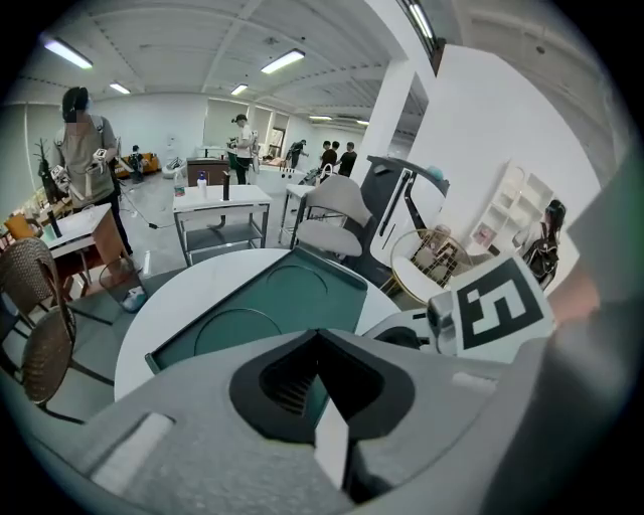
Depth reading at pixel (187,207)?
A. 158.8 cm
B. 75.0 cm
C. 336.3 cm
B
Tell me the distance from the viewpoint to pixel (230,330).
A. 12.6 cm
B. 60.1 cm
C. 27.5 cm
A
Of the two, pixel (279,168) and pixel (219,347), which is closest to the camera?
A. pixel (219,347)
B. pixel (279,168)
A
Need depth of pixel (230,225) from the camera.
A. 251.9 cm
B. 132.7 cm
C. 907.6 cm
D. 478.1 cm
B
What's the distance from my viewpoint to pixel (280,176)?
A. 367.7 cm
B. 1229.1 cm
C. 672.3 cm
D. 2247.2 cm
A
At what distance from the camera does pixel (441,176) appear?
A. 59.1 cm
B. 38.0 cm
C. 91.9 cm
C
